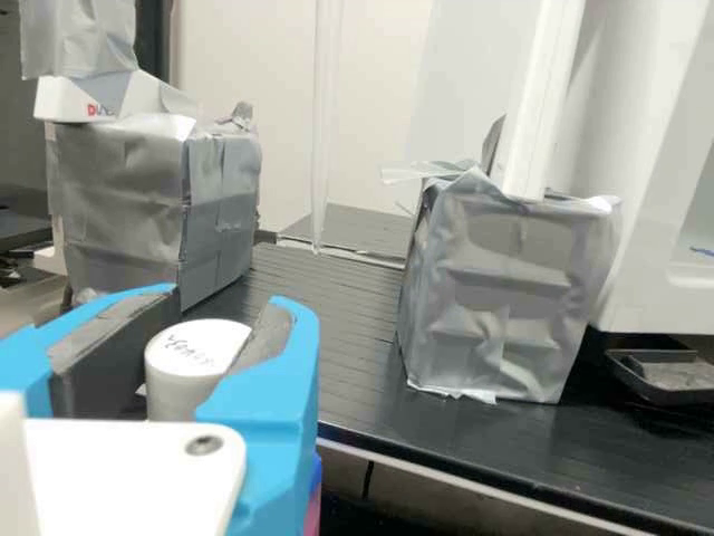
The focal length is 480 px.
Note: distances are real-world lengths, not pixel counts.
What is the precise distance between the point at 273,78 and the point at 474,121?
82.6 centimetres

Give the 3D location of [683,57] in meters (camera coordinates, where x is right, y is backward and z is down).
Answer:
(0.157, -0.239, -0.103)

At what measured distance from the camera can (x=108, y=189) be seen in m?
0.299

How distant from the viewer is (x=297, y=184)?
1.200 m

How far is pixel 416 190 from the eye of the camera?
54.5 cm

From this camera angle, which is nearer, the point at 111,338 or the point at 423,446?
the point at 111,338

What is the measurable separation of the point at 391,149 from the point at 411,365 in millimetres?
912

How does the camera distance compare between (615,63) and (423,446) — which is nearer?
(423,446)

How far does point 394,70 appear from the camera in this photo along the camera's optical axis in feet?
3.513

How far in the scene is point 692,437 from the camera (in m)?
0.260

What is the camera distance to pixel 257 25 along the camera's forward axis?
3.663 ft

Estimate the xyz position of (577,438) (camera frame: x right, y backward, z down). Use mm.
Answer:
(109, -247, 86)

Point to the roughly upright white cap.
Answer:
(193, 359)

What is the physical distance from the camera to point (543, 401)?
0.894 feet

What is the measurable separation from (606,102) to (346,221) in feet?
1.334

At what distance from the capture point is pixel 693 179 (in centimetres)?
25.9

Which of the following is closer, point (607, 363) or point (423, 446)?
point (423, 446)

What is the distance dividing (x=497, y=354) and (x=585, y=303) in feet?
0.173
